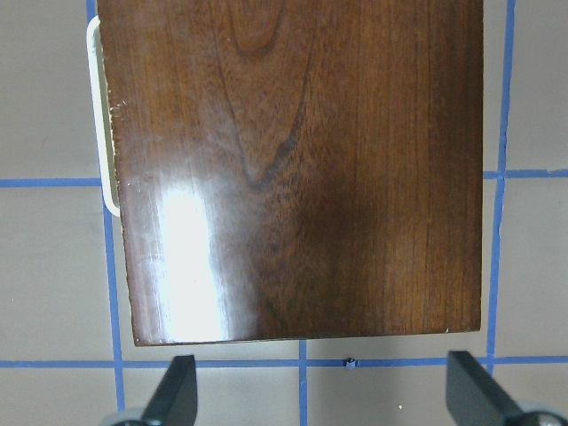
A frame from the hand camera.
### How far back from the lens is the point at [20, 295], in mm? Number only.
530

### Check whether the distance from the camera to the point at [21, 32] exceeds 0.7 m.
no

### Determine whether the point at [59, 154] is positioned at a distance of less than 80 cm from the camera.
yes

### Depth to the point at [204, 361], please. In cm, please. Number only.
53.7

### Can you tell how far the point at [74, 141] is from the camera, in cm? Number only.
50.2

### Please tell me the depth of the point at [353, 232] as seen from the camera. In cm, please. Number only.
29.7

